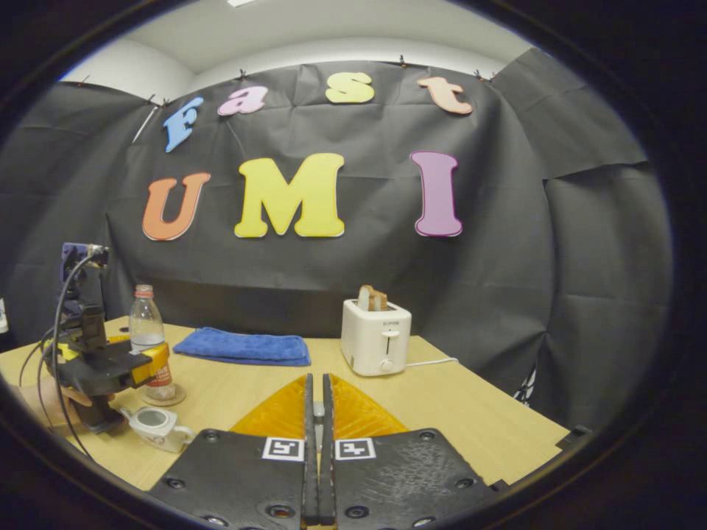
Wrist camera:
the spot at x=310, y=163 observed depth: 69 centimeters
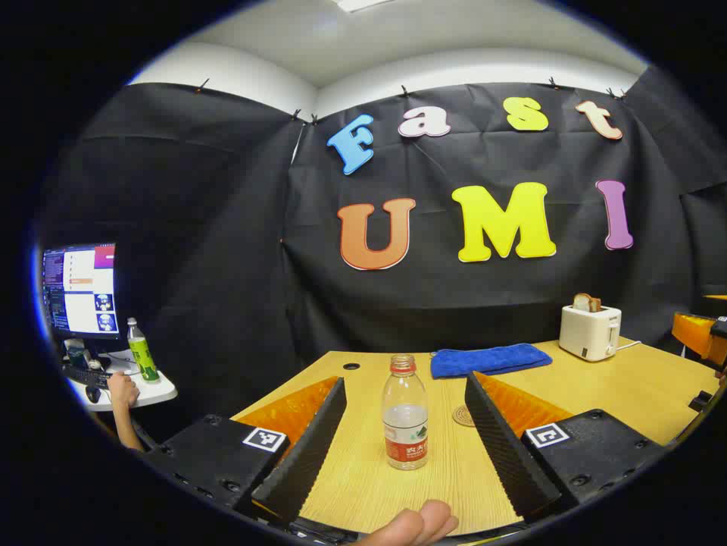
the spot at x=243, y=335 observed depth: 74 centimeters
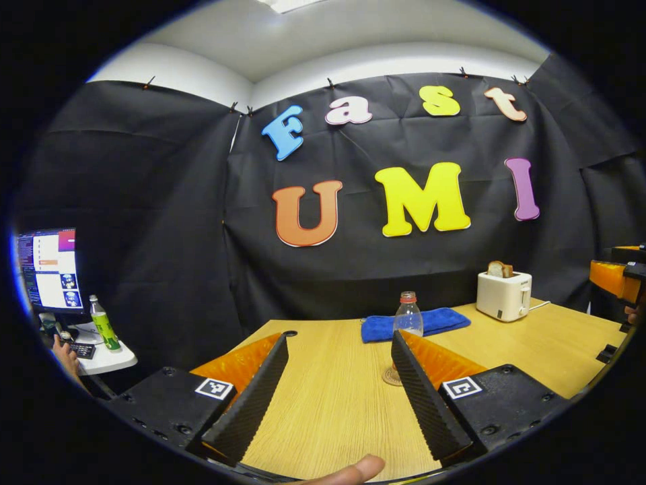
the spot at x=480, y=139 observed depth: 63 centimeters
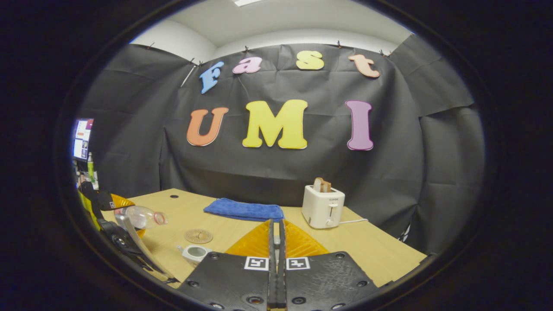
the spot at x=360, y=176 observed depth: 59 centimeters
